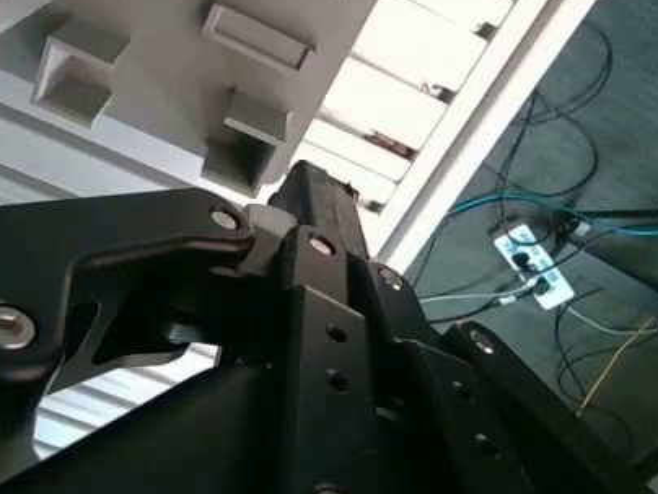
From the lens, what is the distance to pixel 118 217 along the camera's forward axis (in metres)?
0.100

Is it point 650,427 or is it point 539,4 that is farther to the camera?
point 650,427

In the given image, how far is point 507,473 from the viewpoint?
8.6 cm

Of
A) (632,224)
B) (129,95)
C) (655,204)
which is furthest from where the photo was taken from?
(655,204)

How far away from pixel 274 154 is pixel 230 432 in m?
0.261

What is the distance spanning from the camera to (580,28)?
1.174 meters

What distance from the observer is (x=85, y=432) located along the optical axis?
1.649ft

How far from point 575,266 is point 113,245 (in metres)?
1.419

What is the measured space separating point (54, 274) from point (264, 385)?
0.032 metres

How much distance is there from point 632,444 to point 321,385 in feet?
6.236

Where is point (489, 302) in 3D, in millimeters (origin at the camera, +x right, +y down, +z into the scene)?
(359, 124, 1497)

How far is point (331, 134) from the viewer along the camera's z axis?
376mm

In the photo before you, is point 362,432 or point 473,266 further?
point 473,266

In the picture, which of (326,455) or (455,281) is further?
(455,281)

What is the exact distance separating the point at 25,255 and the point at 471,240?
1.370m

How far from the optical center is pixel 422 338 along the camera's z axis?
118mm

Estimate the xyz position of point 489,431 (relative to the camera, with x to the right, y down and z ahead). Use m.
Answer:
(0.022, 0.026, 0.092)

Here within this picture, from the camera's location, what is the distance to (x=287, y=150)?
371 millimetres

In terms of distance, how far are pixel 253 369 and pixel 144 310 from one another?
0.084 ft

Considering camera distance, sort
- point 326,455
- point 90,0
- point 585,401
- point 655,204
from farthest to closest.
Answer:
point 585,401 > point 655,204 > point 90,0 > point 326,455

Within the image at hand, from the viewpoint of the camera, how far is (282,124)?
1.128 ft

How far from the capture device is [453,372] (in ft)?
0.337

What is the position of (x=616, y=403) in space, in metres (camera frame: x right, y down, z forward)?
(0.706, 0.385, 1.660)
